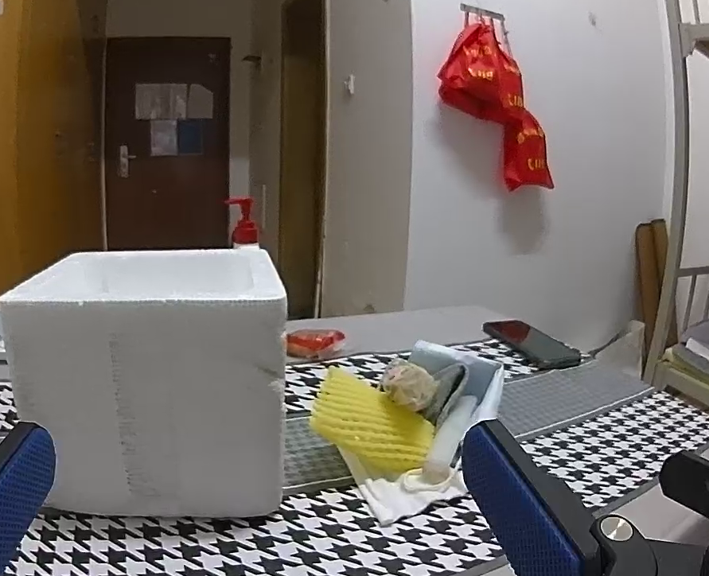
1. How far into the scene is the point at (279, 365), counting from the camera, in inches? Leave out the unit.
11.4
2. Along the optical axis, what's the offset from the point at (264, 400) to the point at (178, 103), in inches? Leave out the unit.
130.4
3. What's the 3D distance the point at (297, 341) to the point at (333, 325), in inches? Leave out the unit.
5.0
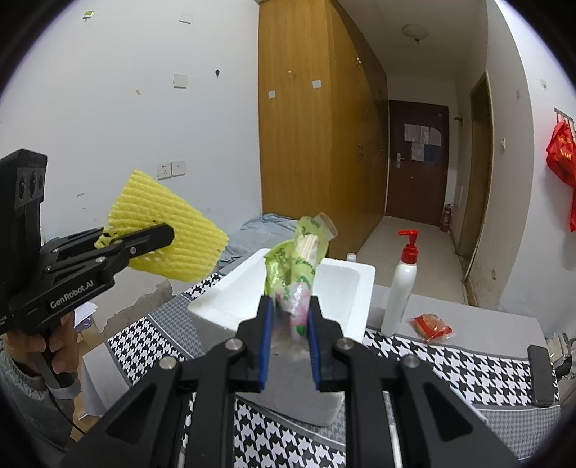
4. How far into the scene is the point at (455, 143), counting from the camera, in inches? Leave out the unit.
97.4
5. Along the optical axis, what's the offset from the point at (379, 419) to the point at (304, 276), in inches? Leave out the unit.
3.0
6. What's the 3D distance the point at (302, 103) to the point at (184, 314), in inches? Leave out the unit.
55.5
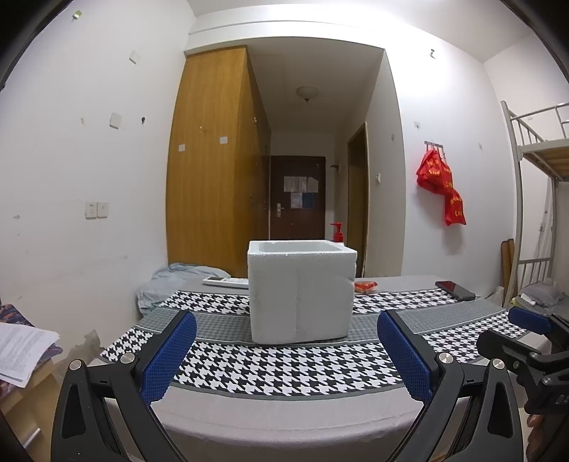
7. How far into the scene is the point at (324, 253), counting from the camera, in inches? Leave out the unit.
13.4
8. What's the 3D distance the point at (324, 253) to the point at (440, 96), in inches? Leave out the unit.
83.3
